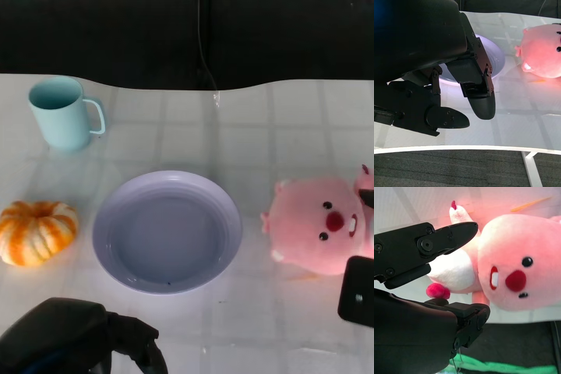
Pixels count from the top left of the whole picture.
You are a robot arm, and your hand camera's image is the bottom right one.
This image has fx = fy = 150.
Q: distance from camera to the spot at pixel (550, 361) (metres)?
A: Approx. 0.597 m
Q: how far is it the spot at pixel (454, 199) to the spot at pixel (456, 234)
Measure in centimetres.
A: Approx. 10.7 cm
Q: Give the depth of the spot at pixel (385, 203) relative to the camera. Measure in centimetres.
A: Approx. 19.0 cm
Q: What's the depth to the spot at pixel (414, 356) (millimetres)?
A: Approx. 68 mm
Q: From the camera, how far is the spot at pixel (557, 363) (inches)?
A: Approx. 23.0 in
